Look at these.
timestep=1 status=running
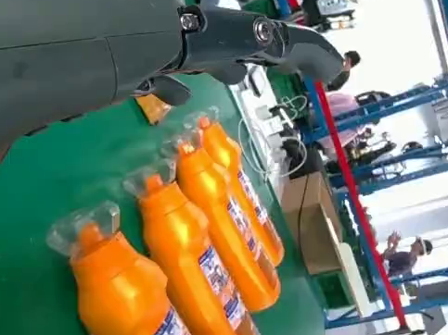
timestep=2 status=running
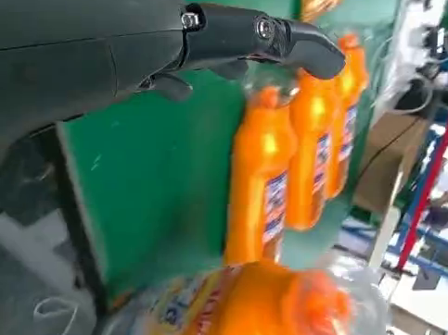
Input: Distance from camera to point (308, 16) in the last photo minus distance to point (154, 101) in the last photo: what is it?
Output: 13.5cm
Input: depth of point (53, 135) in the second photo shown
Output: 29.2cm
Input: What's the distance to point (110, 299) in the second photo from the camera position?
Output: 40.2cm
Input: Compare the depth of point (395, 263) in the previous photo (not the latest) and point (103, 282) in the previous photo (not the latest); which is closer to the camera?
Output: point (103, 282) in the previous photo (not the latest)
